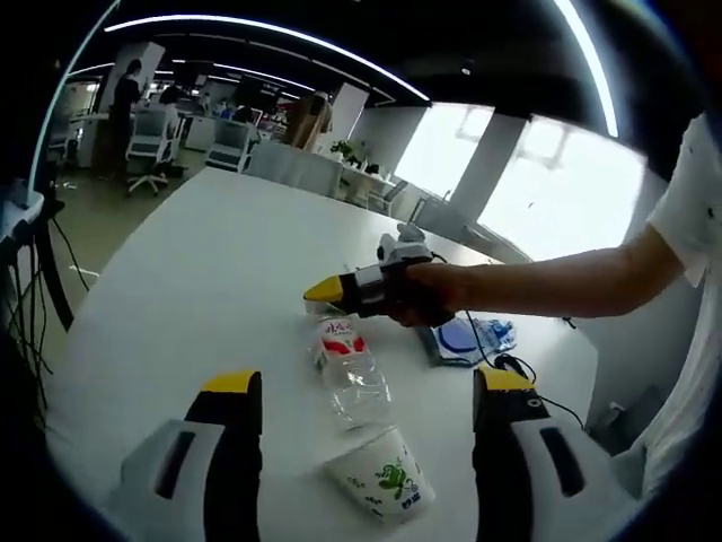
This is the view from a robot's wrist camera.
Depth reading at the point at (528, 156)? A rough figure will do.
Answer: 2.2 metres
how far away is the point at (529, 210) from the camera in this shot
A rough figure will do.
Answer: 2.2 metres
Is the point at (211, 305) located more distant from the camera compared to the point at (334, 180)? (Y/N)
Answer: N
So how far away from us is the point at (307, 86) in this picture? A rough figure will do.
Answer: 4.4 metres
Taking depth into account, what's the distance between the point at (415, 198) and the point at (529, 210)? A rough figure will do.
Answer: 2.0 metres
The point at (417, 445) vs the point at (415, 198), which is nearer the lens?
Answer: The point at (417, 445)
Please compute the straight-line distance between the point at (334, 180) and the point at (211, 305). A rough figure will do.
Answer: 1.0 metres
